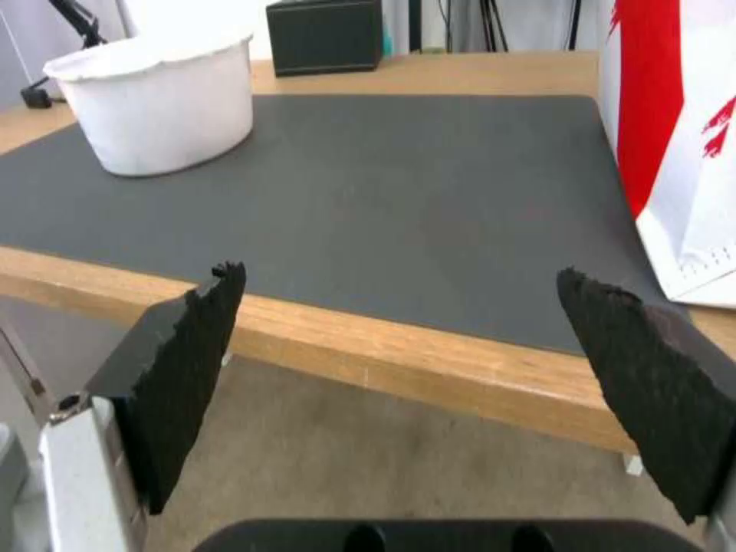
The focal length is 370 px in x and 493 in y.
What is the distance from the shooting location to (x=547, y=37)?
226.4 centimetres

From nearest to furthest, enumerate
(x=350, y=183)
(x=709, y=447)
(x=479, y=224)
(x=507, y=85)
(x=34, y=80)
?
1. (x=709, y=447)
2. (x=479, y=224)
3. (x=350, y=183)
4. (x=507, y=85)
5. (x=34, y=80)

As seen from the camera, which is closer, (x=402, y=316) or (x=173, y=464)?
(x=173, y=464)

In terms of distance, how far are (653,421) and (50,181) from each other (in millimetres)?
637

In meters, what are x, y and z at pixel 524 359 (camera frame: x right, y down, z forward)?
(0.098, 0.038, 0.239)

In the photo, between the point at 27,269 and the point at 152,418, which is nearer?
the point at 152,418

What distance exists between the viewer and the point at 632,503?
3.157 feet

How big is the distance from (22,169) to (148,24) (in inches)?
22.78

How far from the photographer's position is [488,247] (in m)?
0.32

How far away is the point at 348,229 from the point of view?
354mm

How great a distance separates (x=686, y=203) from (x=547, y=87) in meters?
0.42

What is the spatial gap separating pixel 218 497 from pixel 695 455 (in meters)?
1.16

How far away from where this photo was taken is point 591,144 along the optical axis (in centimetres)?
42.9

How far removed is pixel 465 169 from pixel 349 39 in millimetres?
394

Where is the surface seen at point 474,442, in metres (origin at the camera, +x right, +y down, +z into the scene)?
(0.307, 0.357, 1.099)

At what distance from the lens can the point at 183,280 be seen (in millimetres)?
323

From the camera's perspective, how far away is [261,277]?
12.45 inches

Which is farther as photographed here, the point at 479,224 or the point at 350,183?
the point at 350,183

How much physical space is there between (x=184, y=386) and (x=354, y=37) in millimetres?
696

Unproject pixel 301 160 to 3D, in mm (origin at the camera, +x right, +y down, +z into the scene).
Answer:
(-84, -111, 467)

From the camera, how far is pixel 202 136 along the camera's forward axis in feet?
1.43

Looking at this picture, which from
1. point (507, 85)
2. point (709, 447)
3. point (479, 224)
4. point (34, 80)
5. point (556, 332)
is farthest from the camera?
point (34, 80)

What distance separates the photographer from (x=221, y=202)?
0.41 m
